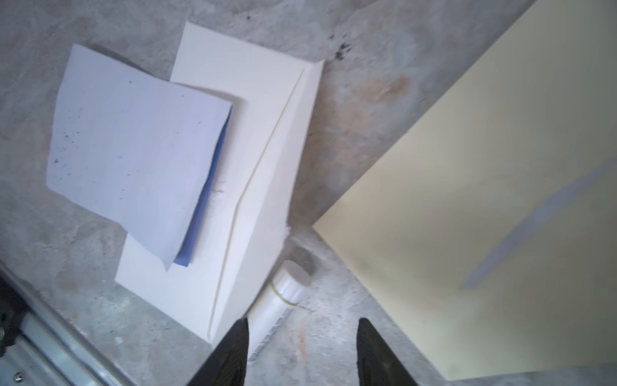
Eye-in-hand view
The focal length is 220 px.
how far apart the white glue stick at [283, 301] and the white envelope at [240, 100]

~14.1 centimetres.

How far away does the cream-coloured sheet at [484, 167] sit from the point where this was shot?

~13.3 centimetres.

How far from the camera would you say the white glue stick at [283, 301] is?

~14.4 centimetres.

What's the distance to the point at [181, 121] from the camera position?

~17.3 centimetres.

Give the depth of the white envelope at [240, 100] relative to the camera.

~16.5 centimetres.

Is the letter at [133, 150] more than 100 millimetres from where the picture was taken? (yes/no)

Yes.

